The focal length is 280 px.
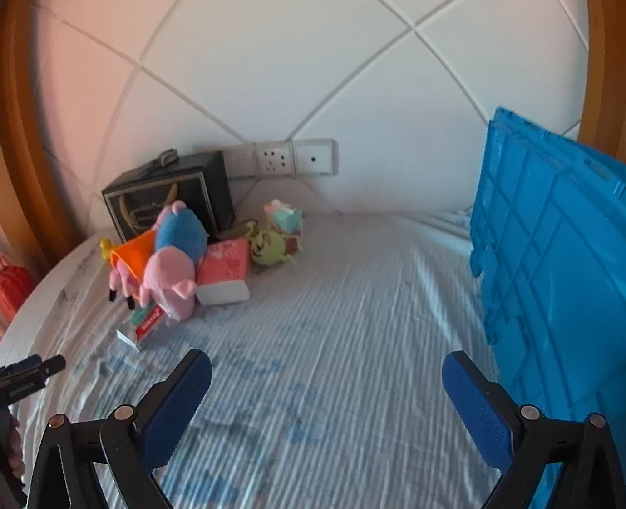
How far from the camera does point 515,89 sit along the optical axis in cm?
40.6

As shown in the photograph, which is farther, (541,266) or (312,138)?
(312,138)

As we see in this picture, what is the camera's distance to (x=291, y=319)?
409 mm

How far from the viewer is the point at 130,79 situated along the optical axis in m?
0.454

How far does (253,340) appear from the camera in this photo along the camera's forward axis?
381 millimetres

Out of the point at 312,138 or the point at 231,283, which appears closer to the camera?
the point at 231,283

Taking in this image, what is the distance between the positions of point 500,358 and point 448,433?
11.0 centimetres

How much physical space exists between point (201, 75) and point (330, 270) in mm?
483

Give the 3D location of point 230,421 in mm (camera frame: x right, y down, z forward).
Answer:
(-103, 200, 285)

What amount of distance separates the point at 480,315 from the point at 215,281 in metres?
0.420

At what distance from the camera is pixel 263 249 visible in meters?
0.480

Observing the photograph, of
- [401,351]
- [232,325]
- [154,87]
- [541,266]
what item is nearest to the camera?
[541,266]

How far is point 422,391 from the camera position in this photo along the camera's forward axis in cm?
29.8

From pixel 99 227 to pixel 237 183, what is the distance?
539 millimetres

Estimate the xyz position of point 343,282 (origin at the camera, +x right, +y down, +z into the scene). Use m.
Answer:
(0.051, 0.046, 0.464)

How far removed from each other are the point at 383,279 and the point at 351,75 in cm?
39.2

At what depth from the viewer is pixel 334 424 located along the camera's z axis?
279 millimetres

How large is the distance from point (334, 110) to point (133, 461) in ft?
1.895

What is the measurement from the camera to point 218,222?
1.794 feet

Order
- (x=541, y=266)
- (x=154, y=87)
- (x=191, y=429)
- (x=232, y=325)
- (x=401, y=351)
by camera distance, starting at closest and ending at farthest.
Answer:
(x=541, y=266) → (x=191, y=429) → (x=401, y=351) → (x=232, y=325) → (x=154, y=87)

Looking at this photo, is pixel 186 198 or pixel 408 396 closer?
pixel 408 396

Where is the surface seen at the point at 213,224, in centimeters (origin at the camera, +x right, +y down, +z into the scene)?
(-20.2, -6.2, 54.3)

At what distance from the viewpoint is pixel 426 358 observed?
13.17 inches
